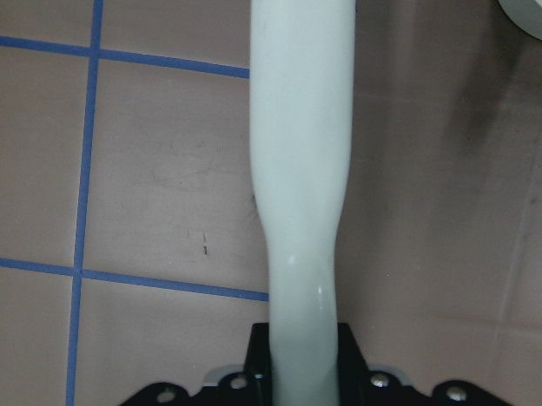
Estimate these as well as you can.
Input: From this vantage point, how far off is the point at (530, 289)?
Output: Around 44.8cm.
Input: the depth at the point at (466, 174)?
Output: 43.2cm.
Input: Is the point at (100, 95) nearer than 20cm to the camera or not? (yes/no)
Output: No.
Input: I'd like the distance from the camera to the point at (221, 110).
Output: The camera is 42.7cm from the point at (221, 110).
